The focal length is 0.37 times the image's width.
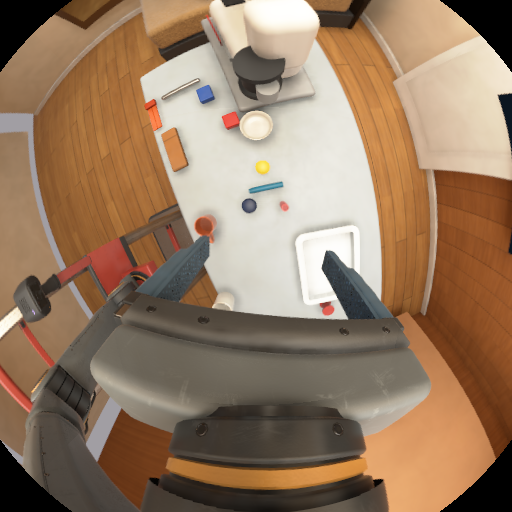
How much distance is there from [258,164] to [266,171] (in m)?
0.035

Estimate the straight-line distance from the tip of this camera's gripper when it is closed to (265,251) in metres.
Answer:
0.486

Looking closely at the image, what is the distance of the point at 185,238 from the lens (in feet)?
4.278

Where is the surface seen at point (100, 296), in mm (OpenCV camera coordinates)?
(-2036, 530, 1863)

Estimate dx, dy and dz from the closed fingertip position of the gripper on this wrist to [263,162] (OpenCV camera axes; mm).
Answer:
(12, -299, 355)

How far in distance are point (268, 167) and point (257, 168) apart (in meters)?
0.036

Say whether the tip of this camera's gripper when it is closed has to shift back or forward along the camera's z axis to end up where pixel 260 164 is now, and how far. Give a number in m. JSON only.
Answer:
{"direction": "forward", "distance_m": 0.355}

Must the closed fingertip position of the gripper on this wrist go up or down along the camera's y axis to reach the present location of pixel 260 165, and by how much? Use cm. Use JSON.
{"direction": "up", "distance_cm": 28.7}

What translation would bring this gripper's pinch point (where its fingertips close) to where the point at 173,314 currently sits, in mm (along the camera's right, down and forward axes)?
(-46, 28, -138)

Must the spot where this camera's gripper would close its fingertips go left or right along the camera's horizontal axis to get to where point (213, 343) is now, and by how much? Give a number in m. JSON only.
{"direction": "left", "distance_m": 0.028}

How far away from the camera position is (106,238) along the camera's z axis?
1544 millimetres

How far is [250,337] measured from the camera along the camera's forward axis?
65 millimetres

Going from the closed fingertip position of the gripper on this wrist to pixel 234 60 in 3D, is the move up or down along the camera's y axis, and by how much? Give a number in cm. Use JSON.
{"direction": "up", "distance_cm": 43.7}

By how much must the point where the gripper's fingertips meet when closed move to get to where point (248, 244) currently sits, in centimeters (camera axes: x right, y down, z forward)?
(-4.0, -3.8, 47.8)

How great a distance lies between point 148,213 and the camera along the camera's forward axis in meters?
1.434

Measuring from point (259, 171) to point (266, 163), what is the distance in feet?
0.116

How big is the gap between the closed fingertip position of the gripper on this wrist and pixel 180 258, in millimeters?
98

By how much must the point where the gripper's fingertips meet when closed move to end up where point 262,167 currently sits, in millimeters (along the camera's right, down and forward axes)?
(8, -281, 358)

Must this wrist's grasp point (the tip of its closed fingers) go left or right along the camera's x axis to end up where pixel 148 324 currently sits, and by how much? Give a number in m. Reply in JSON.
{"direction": "left", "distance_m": 0.054}

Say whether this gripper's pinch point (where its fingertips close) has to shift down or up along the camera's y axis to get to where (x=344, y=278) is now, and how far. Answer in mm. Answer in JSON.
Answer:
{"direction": "down", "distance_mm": 22}
